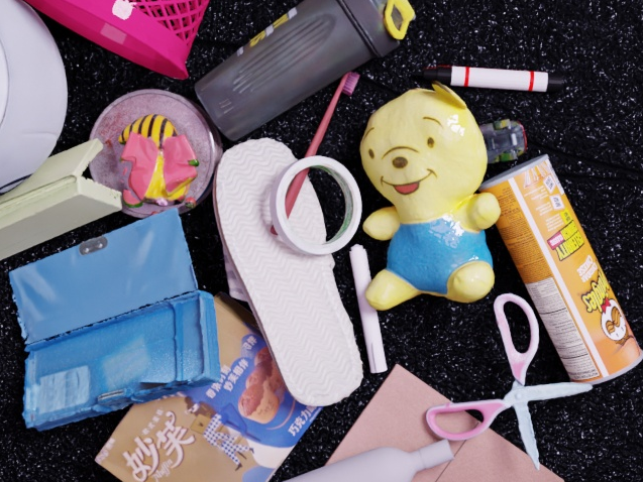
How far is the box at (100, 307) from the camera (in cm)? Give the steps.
Edges: (26, 359), (213, 304)
Physical size ≈ 19.6 cm
Size in pixels = √((213 - 26)² + (359 - 304)²) = 195 px
Focal length ≈ 930 px
Depth = focal length · physical size / size in pixels = 930 · 19.6 / 195 = 93.5 cm
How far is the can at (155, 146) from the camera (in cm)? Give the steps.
Edges: (90, 162), (218, 161)
Physical size ≈ 13.1 cm
Size in pixels = √((218 - 90)² + (162 - 161)²) = 128 px
Depth = focal length · physical size / size in pixels = 930 · 13.1 / 128 = 95.2 cm
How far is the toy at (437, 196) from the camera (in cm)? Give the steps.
Edges: (434, 82), (447, 299)
Physical size ≈ 21.1 cm
Size in pixels = √((447 - 434)² + (299 - 82)²) = 217 px
Depth = focal length · physical size / size in pixels = 930 · 21.1 / 217 = 90.4 cm
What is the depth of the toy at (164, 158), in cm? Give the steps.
Edges: (152, 113), (152, 213)
Physical size ≈ 9.8 cm
Size in pixels = 213 - 113 = 100 px
Depth = focal length · physical size / size in pixels = 930 · 9.8 / 100 = 91.1 cm
